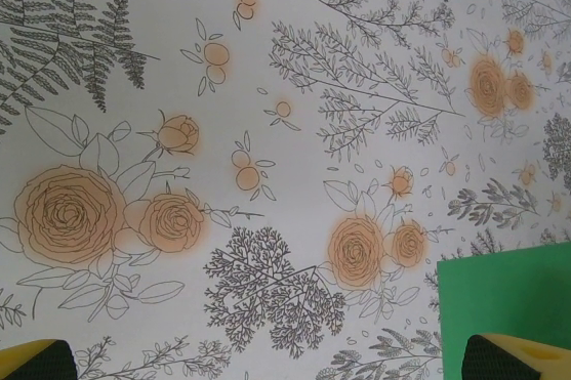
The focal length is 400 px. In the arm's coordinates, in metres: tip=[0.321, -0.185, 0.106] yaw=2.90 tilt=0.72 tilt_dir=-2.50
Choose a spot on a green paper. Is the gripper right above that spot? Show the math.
Green paper: at (526, 292)
Spot straight below the gripper: (162, 304)
Error right in the image ≈ 0.262 m
Error up in the image ≈ -0.013 m (as if seen from straight overhead; perspective puts the point's pixel above the landing spot)
Image right, in the arm's axes = (cos(yaw), sin(yaw)) = (cos(2.90), sin(2.90)) = (-0.971, 0.239)
Image up, in the arm's axes = (-sin(yaw), cos(yaw)) = (-0.239, -0.971)
Move = error right · image right + error up · image up = 0.262 · (-0.971, 0.239) + (-0.013) · (-0.239, -0.971) = (-0.251, 0.075) m
Goal = tip + move = (0.321, -0.185) + (-0.251, 0.075) = (0.070, -0.110) m
Length of the move = √((-0.251)² + 0.075²) = 0.262 m
Lined up (within 0.02 m)? 0.262 ≥ 0.02, so no
